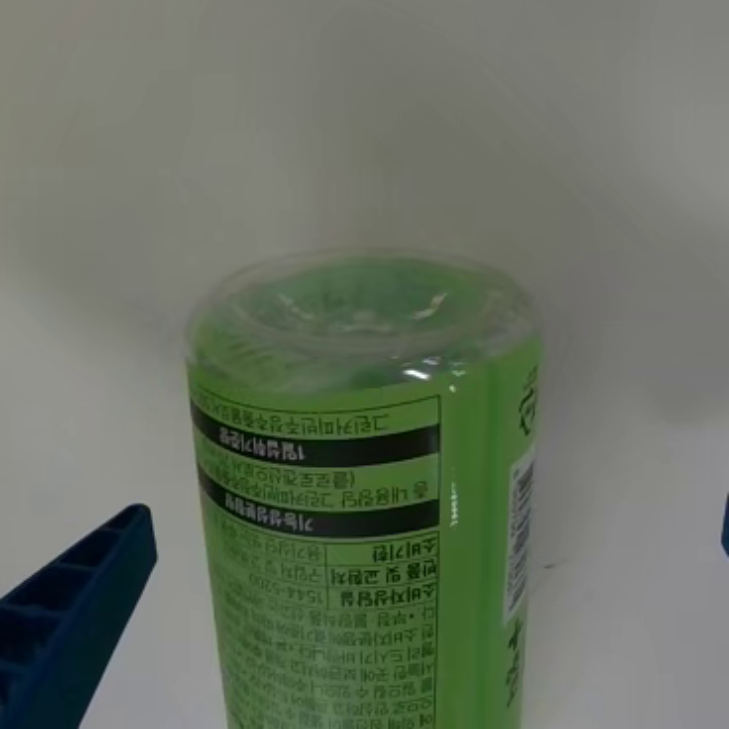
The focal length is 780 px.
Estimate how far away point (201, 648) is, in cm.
22.2
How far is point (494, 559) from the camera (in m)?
0.13
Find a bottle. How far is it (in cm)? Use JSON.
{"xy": [367, 593], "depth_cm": 12.2}
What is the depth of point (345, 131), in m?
0.16
